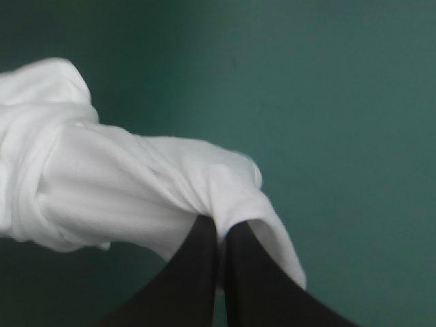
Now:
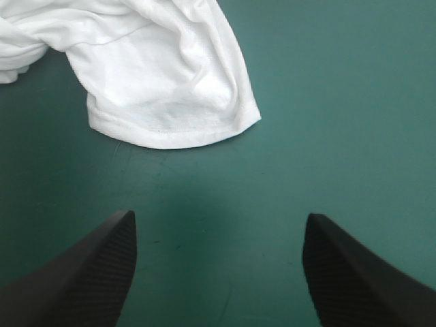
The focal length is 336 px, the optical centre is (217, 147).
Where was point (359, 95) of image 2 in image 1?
out of view
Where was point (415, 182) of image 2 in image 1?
out of view
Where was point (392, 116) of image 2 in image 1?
out of view
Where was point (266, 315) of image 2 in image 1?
out of view
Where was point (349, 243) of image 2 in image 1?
on the gripper
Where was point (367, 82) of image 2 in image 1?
out of view
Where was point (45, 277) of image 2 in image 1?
on the gripper
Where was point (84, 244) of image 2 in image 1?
on the gripper
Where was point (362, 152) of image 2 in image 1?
out of view
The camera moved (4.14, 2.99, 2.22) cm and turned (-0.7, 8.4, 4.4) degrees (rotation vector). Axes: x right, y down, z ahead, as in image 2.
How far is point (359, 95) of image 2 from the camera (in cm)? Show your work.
Match in image 1: out of view, so can't triangulate
Depth by eye ≈ 32.6 cm
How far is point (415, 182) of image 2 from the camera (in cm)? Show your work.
Match in image 1: out of view, so can't triangulate
Depth by eye ≈ 31.6 cm
